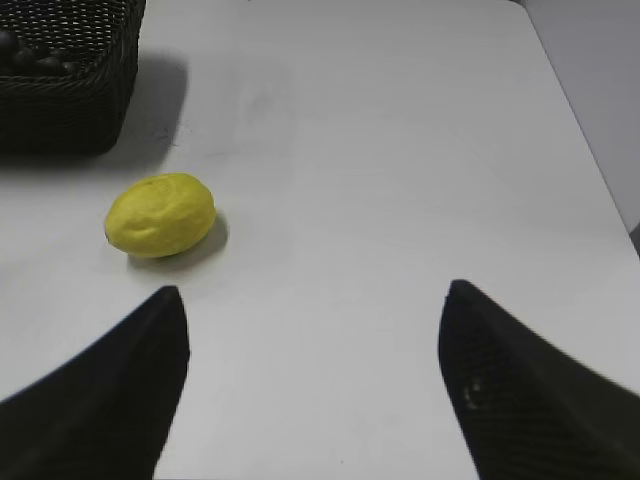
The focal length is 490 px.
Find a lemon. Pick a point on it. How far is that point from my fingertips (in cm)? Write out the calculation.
Where the fingertips would meet: pixel (317, 324), depth: about 12.1 cm
Lemon: pixel (165, 214), depth: about 35.3 cm
Forward = object depth - fingertip depth = 35.3 - 12.1 = 23.2 cm
Right of the fingertips: about -11.1 cm
Down from the fingertips: about -3.1 cm
Total distance = sqrt(forward^2 + right^2 + down^2) = sqrt(23.2^2 + (-11.1)^2 + (-3.1)^2) = 25.9 cm
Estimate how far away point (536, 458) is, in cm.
7.5
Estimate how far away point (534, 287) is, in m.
0.384
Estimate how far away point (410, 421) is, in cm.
31.8
